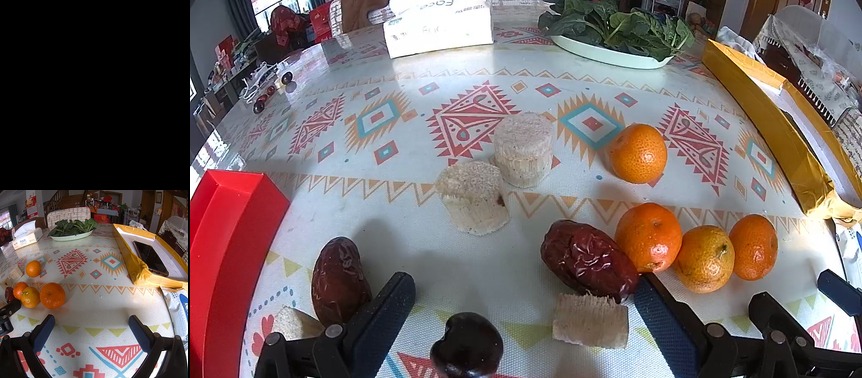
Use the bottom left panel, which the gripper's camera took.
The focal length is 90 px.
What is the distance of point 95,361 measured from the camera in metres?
0.076

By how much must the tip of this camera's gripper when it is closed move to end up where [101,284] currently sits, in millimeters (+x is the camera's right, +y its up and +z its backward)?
(16, 45, -26)

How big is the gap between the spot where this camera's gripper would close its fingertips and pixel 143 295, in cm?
9.6

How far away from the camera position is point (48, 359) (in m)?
0.071

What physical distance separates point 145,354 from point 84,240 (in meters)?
0.324

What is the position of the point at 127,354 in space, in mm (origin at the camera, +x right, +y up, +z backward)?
(44, -88, -81)

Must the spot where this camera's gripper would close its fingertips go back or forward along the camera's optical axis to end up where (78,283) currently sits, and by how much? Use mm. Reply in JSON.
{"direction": "forward", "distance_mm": 26}

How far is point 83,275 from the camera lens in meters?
0.165

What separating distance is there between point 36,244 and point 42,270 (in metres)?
0.209

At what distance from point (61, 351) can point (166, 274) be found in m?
0.255

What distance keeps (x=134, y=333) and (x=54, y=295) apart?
0.109 meters

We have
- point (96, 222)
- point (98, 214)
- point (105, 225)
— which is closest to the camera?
point (96, 222)

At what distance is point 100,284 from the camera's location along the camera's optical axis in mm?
151

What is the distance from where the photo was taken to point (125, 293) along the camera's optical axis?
0.141 meters

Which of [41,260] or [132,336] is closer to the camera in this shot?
[132,336]

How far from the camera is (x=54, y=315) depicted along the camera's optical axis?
0.113m

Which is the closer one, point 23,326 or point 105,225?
point 23,326

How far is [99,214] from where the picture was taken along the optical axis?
154.4 centimetres

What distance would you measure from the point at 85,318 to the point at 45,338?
0.059 meters

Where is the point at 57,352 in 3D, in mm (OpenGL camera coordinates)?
(-46, -86, -80)

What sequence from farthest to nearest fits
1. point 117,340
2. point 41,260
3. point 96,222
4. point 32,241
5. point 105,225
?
point 105,225 → point 32,241 → point 96,222 → point 41,260 → point 117,340

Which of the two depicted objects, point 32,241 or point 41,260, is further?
point 32,241

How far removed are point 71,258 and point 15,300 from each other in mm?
151

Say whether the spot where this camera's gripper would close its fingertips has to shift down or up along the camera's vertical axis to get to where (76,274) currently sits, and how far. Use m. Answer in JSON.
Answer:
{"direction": "up", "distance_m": 0.064}

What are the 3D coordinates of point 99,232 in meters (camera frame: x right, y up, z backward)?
(0.026, 0.224, -0.338)

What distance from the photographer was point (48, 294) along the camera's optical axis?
101mm

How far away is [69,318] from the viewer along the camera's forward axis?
112mm
